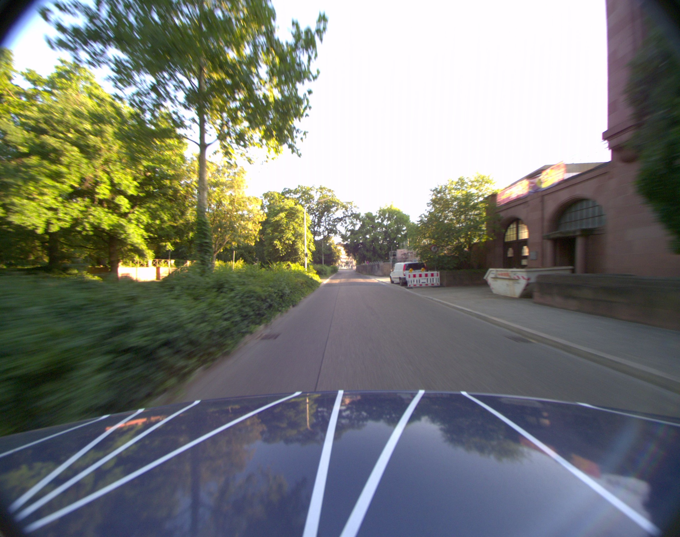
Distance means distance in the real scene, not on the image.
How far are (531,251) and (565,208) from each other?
2504 mm

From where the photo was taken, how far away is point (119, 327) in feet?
10.5

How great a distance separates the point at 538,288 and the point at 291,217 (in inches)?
1382

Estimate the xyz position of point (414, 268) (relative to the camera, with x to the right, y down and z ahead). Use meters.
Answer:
(6.36, -0.24, 20.65)

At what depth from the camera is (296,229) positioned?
115ft

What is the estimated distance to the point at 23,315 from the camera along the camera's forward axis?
289 cm

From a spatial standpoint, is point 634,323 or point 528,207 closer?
point 634,323

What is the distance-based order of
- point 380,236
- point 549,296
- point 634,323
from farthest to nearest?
1. point 380,236
2. point 549,296
3. point 634,323

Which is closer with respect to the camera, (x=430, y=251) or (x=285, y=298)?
(x=285, y=298)

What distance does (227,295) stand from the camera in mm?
6392

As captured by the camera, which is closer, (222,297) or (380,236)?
(222,297)

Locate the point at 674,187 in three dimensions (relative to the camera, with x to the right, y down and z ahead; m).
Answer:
(7.41, -1.86, 5.31)

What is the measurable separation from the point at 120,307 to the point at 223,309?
71.9 inches

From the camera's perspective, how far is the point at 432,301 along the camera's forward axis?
11.6 meters

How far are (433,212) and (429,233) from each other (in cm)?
277

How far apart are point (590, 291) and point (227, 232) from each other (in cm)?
1767

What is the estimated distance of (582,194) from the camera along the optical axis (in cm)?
1007

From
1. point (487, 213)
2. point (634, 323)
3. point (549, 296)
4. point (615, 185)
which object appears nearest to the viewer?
point (634, 323)

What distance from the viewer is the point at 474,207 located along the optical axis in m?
14.0

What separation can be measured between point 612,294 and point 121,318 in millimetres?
10564

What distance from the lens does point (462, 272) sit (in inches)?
644

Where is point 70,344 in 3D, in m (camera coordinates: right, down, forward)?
(-3.03, 0.82, 2.67)

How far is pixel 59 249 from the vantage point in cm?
2219
